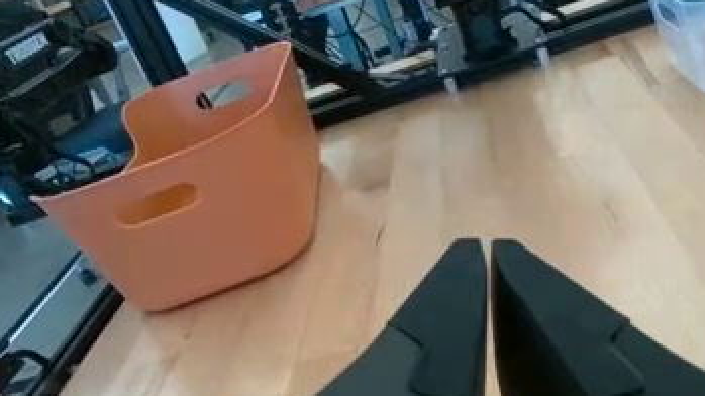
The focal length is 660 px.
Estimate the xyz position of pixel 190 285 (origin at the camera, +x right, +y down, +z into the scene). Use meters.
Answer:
(-0.115, 0.063, 0.497)

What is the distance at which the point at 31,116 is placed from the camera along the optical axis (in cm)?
82.6

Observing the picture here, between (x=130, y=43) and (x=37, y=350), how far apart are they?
0.36 meters

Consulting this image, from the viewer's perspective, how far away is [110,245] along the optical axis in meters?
0.48

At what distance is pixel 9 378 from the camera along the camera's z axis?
47.9 cm

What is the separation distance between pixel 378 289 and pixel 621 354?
1.211 feet

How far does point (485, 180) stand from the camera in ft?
1.65

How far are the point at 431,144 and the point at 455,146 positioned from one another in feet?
0.11

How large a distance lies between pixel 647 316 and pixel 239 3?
1.98 meters

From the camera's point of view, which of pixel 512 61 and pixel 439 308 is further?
pixel 512 61

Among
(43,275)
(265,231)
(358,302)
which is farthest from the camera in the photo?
(43,275)

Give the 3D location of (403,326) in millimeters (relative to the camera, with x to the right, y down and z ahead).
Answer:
(6, 14, 74)

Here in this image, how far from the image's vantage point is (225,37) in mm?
732

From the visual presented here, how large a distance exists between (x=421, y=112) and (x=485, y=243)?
29.7 centimetres

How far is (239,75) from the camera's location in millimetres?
687

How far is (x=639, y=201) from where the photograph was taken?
0.40m

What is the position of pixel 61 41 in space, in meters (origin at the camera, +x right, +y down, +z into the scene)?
(-0.360, -0.198, 0.852)

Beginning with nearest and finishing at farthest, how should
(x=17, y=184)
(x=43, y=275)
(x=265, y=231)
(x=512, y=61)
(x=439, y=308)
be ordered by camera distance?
(x=439, y=308)
(x=265, y=231)
(x=512, y=61)
(x=17, y=184)
(x=43, y=275)

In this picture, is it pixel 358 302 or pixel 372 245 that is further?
pixel 372 245

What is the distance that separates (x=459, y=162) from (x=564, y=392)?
49.4cm

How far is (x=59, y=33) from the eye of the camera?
0.85 metres

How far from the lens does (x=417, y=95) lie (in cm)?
73.5

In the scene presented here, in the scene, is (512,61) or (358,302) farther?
(512,61)
